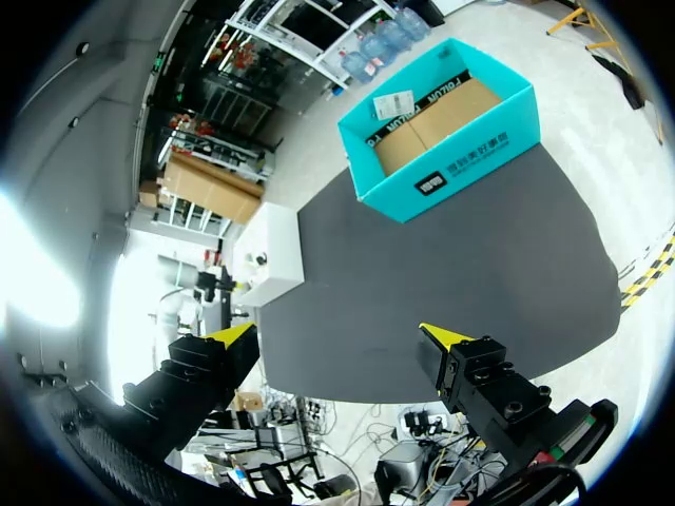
straight-line distance the surface at [291, 162] to the surface at [498, 242]: 9.9 feet.
straight-line distance the surface at [290, 75] to the surface at [186, 164]: 7.0 feet.
straight-line distance the surface at [266, 317] to the surface at [363, 341]: 1.9 feet.
measured depth of the surface at [498, 242]: 1.1 feet.
range to the surface at [291, 162]: 9.7 feet.
